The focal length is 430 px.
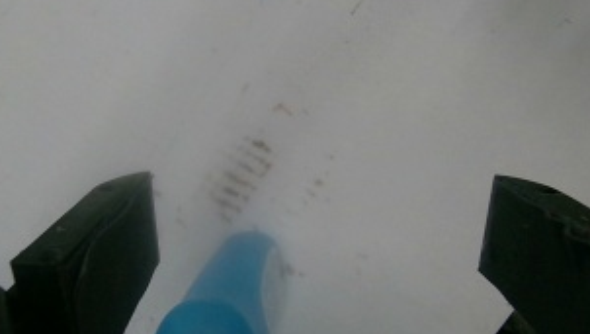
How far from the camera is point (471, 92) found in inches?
13.11

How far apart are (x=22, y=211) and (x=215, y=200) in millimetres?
170

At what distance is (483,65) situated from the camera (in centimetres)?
33.2

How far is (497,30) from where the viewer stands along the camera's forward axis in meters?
0.330

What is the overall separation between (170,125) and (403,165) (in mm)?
190

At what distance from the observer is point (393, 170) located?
0.339m

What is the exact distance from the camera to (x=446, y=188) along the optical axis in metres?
0.338

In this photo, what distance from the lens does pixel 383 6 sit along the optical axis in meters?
0.332

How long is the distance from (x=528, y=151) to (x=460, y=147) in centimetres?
5.2

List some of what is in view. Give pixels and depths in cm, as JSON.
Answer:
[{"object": "light blue bottle", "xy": [223, 317], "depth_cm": 19.6}]

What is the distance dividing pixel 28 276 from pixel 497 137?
338 millimetres

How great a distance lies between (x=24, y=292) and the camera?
63 mm

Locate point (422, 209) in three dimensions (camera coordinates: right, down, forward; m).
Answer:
(0.100, 0.034, 0.339)

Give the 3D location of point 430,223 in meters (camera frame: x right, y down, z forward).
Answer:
(0.107, 0.045, 0.340)

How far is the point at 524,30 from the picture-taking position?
329 millimetres

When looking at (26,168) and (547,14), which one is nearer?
(547,14)
